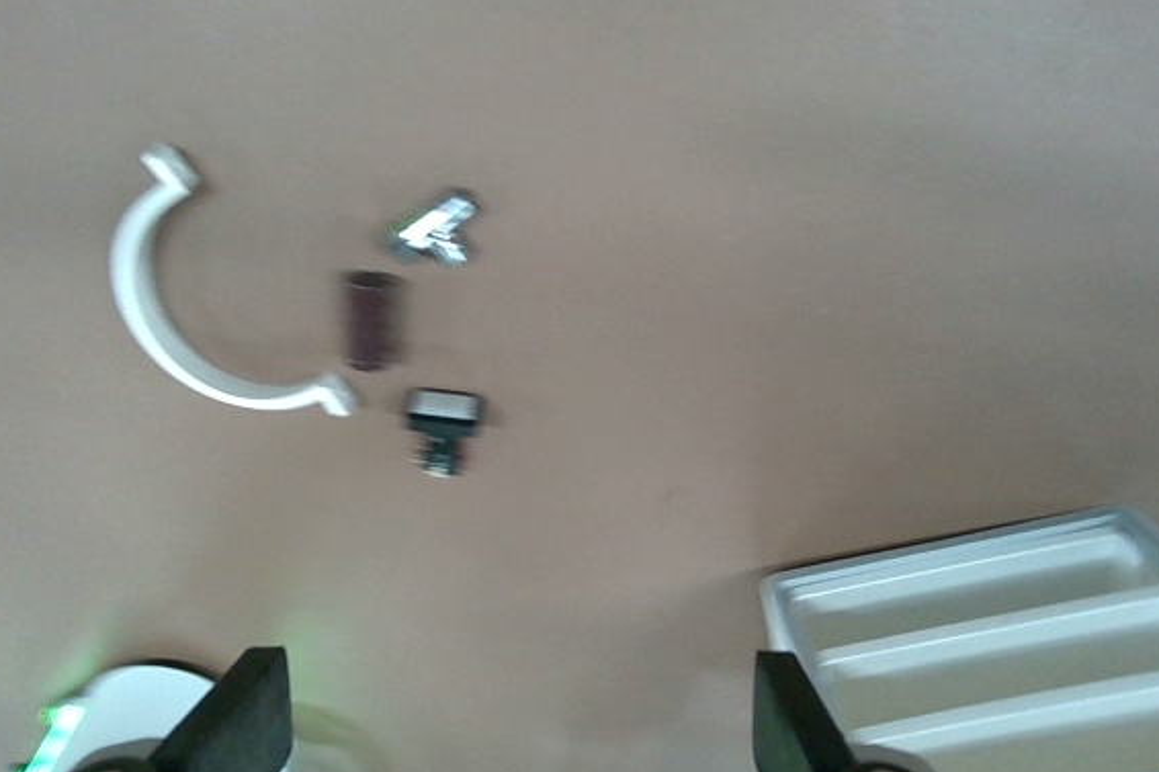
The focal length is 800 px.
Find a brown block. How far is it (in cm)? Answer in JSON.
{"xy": [371, 316], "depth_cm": 51.3}
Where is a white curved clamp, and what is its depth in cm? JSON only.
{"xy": [156, 330], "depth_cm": 52.4}
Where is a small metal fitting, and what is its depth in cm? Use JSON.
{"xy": [439, 228], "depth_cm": 49.0}
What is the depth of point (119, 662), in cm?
68.3
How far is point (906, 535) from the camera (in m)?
0.62
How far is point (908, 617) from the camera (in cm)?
61.0
